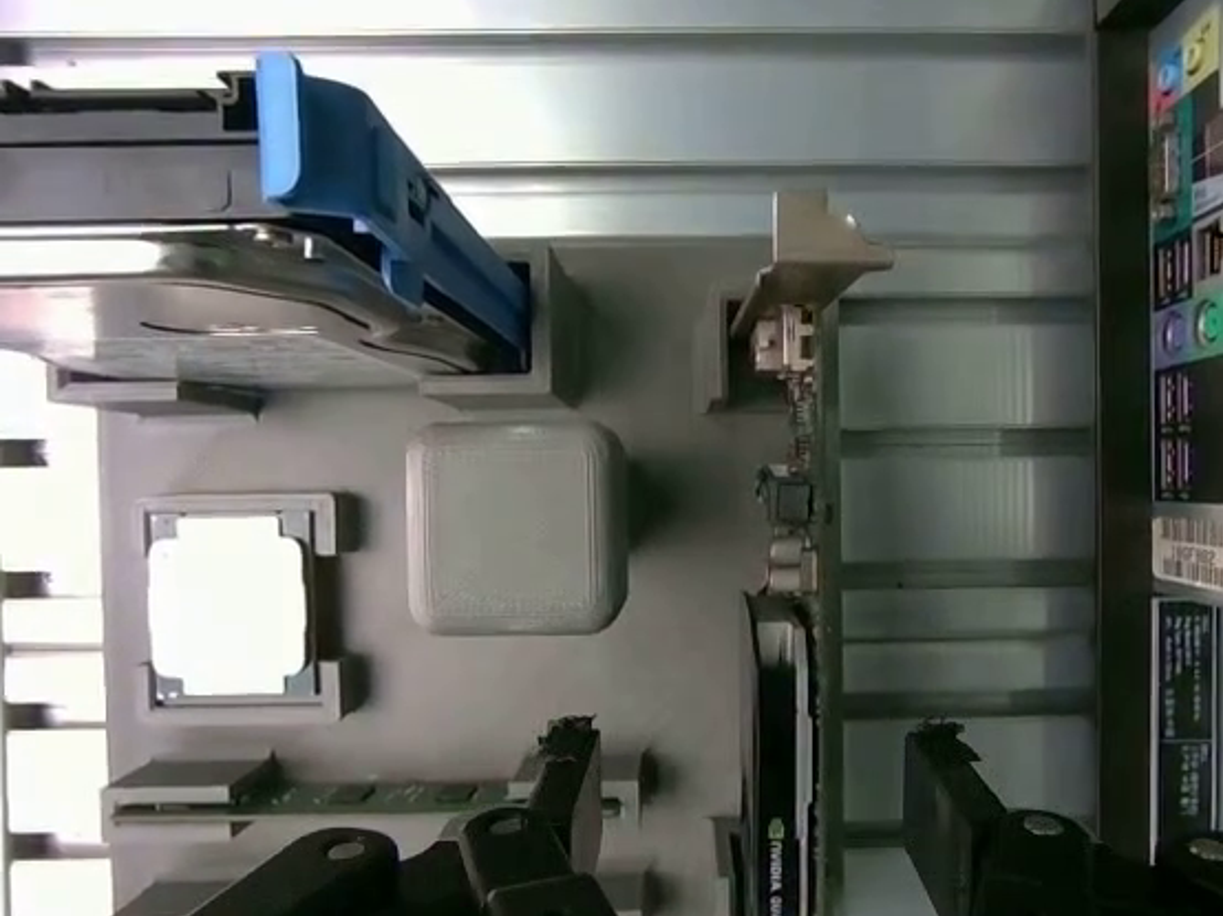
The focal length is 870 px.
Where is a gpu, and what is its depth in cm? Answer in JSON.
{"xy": [778, 683], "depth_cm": 18.3}
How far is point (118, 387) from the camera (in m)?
0.216
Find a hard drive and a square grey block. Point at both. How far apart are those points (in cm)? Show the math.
Hard drive: at (221, 288), depth ≈ 11.8 cm
Square grey block: at (515, 522), depth ≈ 11.6 cm
Difference in the image plane ≈ 5.2 cm
Depth difference = 11.8 - 11.6 = 0.2 cm
Total distance = √(difference in the image plane² + depth difference²) = √(5.2² + 0.2²) = 5.2 cm
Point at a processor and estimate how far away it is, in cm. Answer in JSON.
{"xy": [230, 601], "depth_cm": 24.1}
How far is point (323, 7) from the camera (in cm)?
26.0
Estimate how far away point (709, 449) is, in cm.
25.8
